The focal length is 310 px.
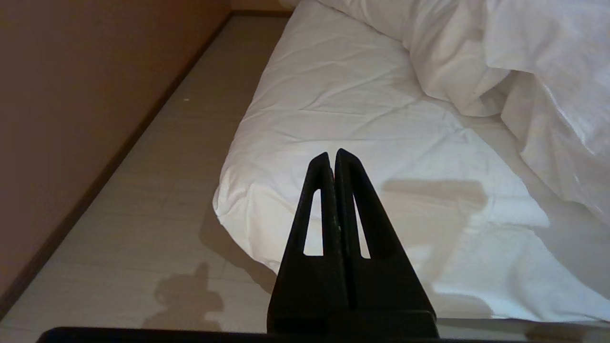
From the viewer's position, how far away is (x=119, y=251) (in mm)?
779

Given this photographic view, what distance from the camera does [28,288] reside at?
72.1cm

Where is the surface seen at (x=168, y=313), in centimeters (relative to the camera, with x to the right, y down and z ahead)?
(-30.5, 29.9, 67.7)

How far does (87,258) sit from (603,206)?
3.196 feet

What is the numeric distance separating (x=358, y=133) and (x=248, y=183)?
180 millimetres

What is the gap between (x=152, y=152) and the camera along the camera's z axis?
0.975 meters

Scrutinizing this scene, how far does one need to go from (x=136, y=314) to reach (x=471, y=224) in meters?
0.697

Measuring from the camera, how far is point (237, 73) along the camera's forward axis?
1.241m

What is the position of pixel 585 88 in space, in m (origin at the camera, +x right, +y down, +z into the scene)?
(0.260, -0.085, 0.283)

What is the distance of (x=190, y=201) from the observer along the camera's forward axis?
33.73 inches

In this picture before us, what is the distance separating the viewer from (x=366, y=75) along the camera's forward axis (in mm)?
579

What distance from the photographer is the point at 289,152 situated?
1.430 feet

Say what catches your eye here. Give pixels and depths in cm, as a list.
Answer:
- duvet [524, 57]: 30.8 cm

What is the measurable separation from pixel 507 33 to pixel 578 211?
255mm

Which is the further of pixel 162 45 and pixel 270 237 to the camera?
pixel 162 45

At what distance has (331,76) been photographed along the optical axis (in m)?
0.575

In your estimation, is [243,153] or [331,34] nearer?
[243,153]

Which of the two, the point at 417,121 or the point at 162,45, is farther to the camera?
the point at 162,45
